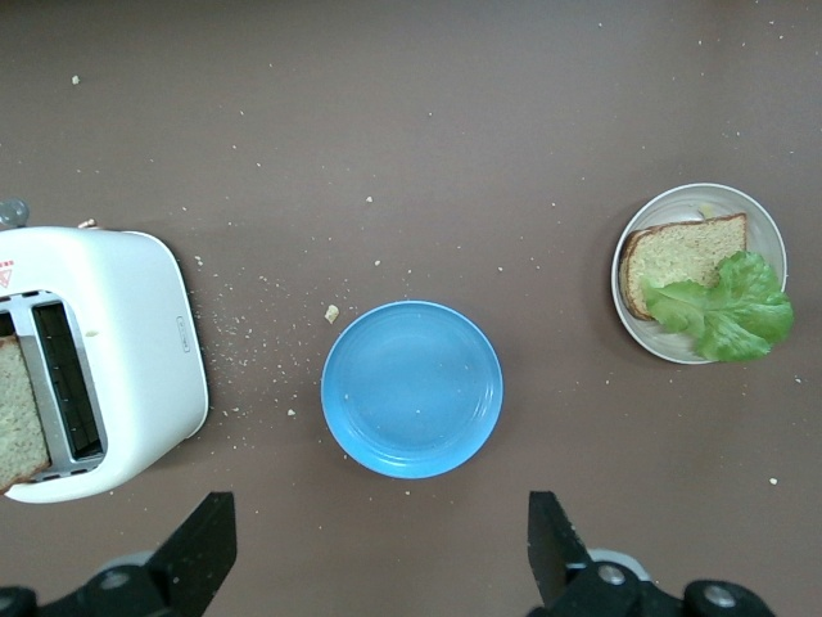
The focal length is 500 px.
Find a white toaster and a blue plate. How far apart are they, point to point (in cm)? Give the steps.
White toaster: pixel (95, 301), depth ~ 38.6 cm
Blue plate: pixel (412, 375), depth ~ 55.8 cm
Gap across the image ~ 25.9 cm
Depth gap = 55.8 - 38.6 = 17.2 cm
Total distance = sqrt(gap across the image**2 + depth gap**2) = sqrt(25.9**2 + 17.2**2) = 31.1 cm
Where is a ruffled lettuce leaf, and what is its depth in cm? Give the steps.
Pixel: (737, 318)
Edge pixels: (667, 330), (784, 293)
Span in pixels = sqrt((784 - 667)**2 + (330 - 293)**2) = 123 px
Actual span ~ 13.3 cm
Distance = focal length * actual span / span in pixels = 500 * 13.3 / 123 = 54.1 cm
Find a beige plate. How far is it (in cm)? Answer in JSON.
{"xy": [686, 202], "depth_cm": 54.9}
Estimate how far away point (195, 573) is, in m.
0.122
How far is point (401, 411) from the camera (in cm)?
56.2
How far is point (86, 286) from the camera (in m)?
0.383
